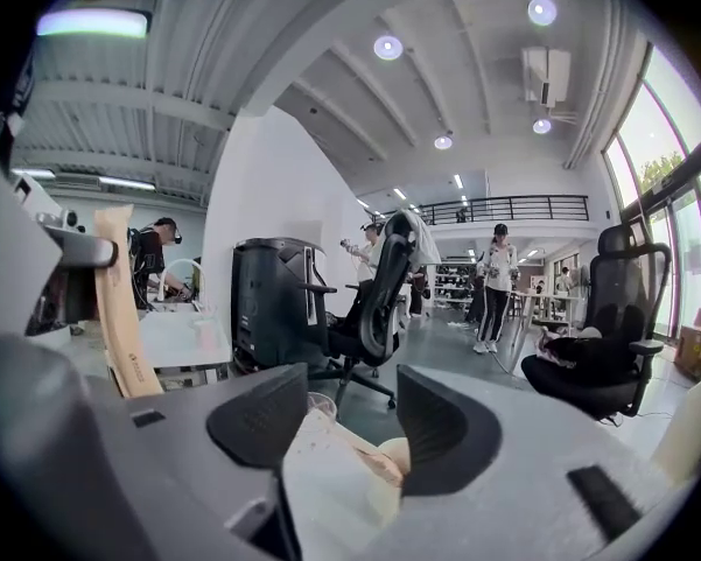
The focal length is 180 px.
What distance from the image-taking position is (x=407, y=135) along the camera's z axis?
16.431ft

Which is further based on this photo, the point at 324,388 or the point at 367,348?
the point at 324,388

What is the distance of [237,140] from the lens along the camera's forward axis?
1.153 m

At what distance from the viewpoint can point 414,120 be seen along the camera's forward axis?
14.492 ft

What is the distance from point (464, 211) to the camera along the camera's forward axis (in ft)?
16.303

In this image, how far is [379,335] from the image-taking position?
2.981 ft

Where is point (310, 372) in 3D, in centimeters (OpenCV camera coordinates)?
(-29.1, 67.8, 118.7)

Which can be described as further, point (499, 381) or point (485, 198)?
point (485, 198)

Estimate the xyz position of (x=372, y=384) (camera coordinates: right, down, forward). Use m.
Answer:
(0.138, 0.646, 0.995)

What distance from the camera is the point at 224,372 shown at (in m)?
0.550

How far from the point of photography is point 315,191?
2893mm

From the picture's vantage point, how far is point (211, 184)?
2.508 m

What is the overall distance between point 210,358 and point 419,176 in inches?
292.95

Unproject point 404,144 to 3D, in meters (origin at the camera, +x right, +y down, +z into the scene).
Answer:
(2.059, -5.237, 5.565)

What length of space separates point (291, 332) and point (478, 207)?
6314 millimetres

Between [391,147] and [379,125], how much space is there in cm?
115.7

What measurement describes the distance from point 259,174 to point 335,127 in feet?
15.122

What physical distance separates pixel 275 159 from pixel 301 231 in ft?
3.969

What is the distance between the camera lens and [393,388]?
1.141 meters

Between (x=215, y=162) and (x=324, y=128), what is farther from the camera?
(x=324, y=128)

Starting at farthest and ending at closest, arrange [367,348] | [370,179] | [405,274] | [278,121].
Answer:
[370,179]
[278,121]
[405,274]
[367,348]

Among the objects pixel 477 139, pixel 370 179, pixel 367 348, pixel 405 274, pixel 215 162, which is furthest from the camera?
pixel 370 179

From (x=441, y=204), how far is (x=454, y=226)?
3.468 feet
